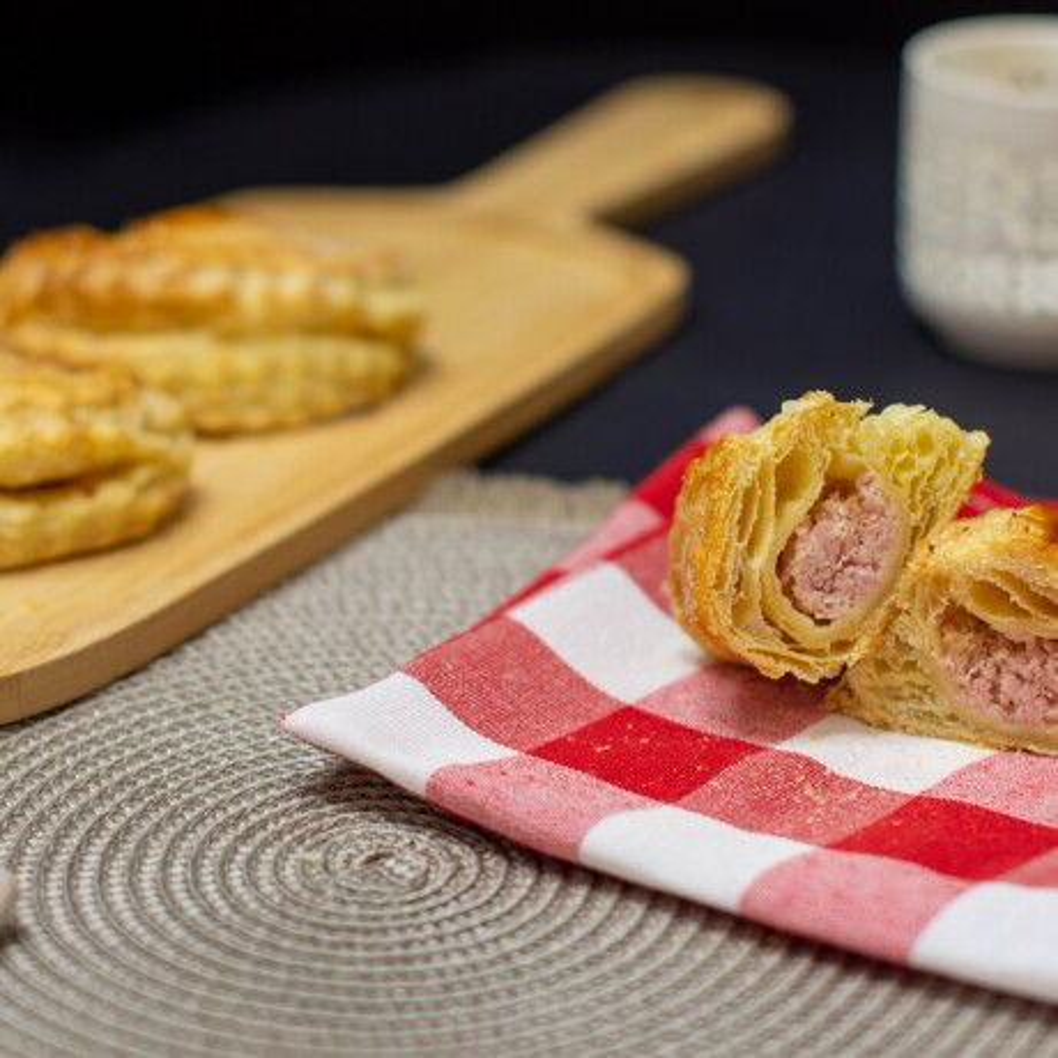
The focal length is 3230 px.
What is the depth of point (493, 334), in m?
0.848
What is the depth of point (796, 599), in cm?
62.5
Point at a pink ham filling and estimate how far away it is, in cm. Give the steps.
Position in the image: (840, 550)
Edge pixels: (806, 612), (877, 477)
Span in pixels = √((877 − 806)² + (612 − 477)²) = 153 px
Real span ≈ 3.0 cm
Depth = focal length × real span ÷ span in pixels = 3230 × 3.0 ÷ 153 = 63.3 cm
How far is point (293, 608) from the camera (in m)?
0.697
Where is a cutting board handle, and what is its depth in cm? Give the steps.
Position in the image: (635, 150)
Edge pixels: (454, 196), (790, 109)
Span in pixels = √((790 − 454)² + (196 − 109)²) = 347 px
Real span ≈ 10.8 cm
Depth = focal length × real span ÷ span in pixels = 3230 × 10.8 ÷ 347 = 100.5 cm
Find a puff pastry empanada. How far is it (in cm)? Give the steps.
Position in the image: (810, 530)
Edge pixels: (691, 633), (948, 419)
Span in pixels = √((948 − 691)² + (633 − 419)²) = 334 px
Real span ≈ 6.5 cm
Depth = focal length × real span ÷ span in pixels = 3230 × 6.5 ÷ 334 = 62.9 cm
